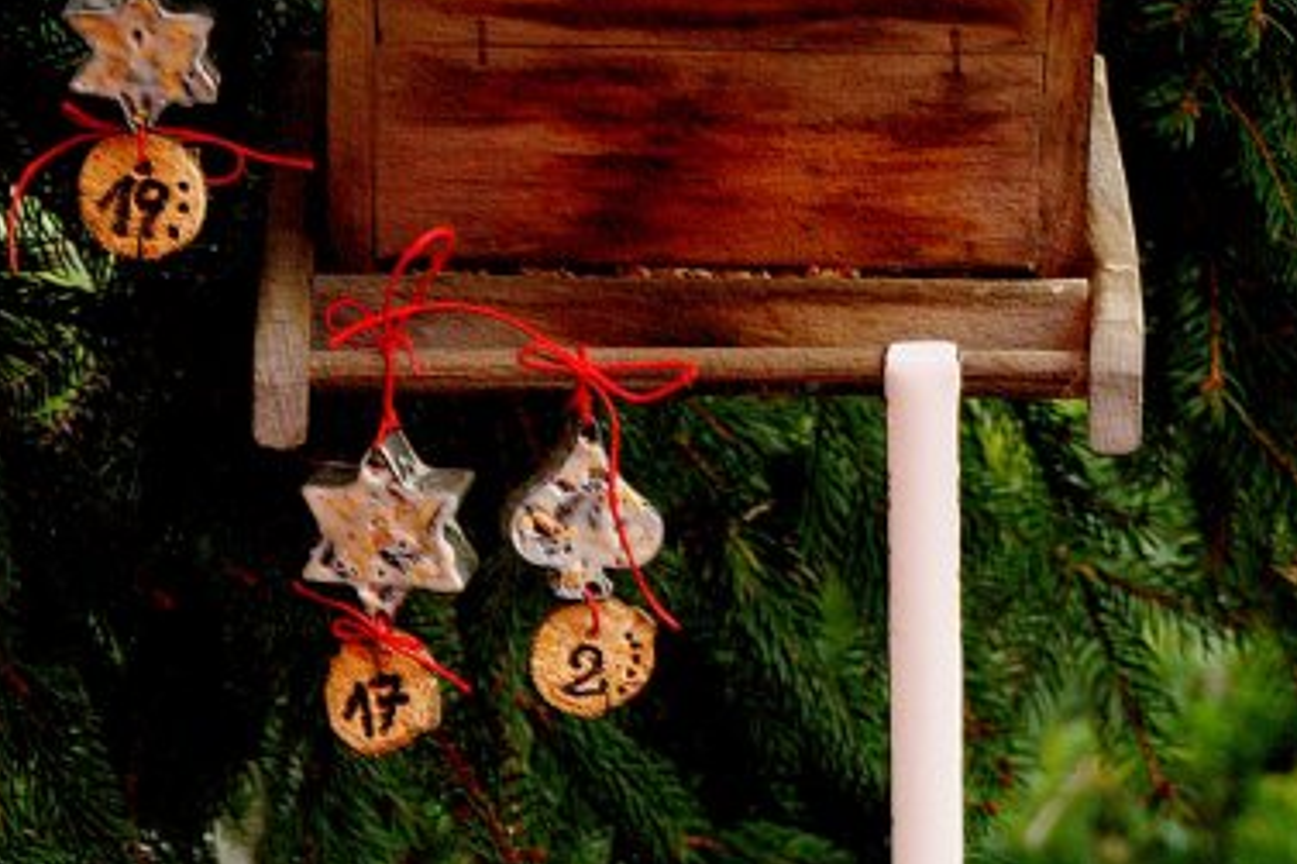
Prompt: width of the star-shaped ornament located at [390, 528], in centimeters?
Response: 5.4 centimeters

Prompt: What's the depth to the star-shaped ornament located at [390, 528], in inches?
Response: 52.0 inches

